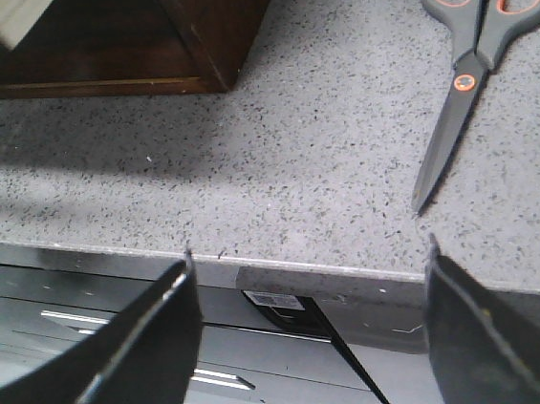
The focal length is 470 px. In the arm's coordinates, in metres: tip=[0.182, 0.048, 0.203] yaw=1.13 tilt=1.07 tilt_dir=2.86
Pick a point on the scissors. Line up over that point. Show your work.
Scissors: pixel (483, 33)
Going straight down, the gripper lands at: (379, 387)
Gap right in the picture ≈ 0.083 m
Gap up in the picture ≈ 0.175 m
Picture right, in the arm's axes = (cos(yaw), sin(yaw)) = (cos(1.13), sin(1.13)) = (0.427, 0.904)
Picture up, in the arm's axes = (-sin(yaw), cos(yaw)) = (-0.904, 0.427)
Move = gap right × picture right + gap up × picture up = 0.083 × (0.427, 0.904) + 0.175 × (-0.904, 0.427) = (-0.123, 0.150) m
New position = tip + move = (0.182, 0.048) + (-0.123, 0.150) = (0.059, 0.198) m
Length of the move = √((-0.123)² + 0.150²) = 0.194 m
Lined up to begin with (within 0.02 m)? 0.194 ≥ 0.02, so no
